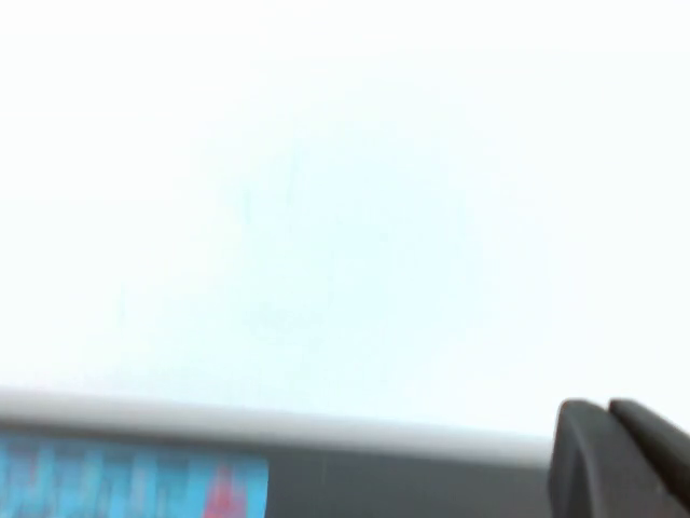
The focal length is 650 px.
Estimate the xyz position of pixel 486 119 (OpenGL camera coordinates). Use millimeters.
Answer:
(131, 128, -570)

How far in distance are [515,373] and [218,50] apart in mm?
403

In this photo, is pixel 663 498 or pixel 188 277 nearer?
pixel 663 498

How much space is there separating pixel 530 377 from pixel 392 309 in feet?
0.485

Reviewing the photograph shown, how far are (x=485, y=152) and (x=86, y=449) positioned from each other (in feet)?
1.428

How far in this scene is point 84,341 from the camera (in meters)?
0.636

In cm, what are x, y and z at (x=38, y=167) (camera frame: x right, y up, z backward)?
(-27.4, 9.0, -60.3)

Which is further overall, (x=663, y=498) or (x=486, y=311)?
(x=486, y=311)

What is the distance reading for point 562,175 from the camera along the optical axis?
57.8cm

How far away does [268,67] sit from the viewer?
0.569 m

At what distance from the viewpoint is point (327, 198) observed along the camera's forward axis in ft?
1.939

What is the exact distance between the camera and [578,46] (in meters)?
0.557

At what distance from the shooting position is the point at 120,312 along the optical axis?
628 mm

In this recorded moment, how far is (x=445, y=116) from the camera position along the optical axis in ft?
1.870

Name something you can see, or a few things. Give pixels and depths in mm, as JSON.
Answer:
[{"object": "board", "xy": [130, 475], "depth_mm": 544}]

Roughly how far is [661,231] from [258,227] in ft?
1.190

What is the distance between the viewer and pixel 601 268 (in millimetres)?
596
